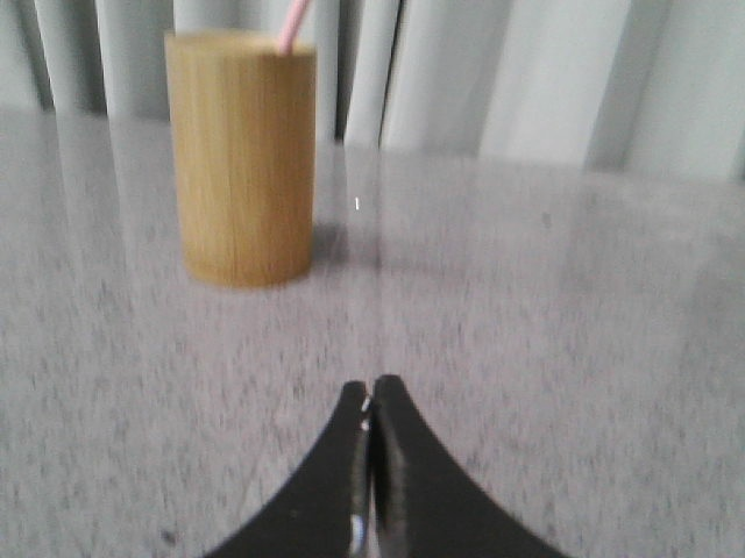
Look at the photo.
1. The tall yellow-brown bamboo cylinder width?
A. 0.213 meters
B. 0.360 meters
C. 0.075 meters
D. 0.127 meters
C. 0.075 meters
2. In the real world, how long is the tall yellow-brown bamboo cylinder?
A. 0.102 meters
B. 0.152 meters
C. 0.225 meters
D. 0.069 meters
B. 0.152 meters
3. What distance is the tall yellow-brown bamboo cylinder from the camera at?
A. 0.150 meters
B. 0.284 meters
B. 0.284 meters
